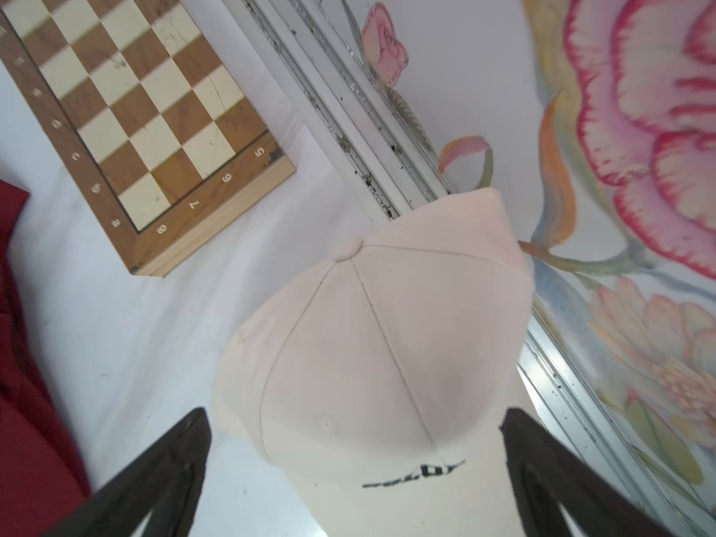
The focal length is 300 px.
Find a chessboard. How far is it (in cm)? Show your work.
Pixel: (166, 146)
Edge pixels: (53, 145), (211, 46)
Apparent size = √((211 - 53)² + (145 - 46)²) = 186 px
Real size ≈ 12.1 cm
Distance from the camera = focal length · real size / apparent size = 300 · 12.1 / 186 = 19.5 cm
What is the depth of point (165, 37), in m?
0.20
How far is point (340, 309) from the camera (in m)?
0.13
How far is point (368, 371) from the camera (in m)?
0.12
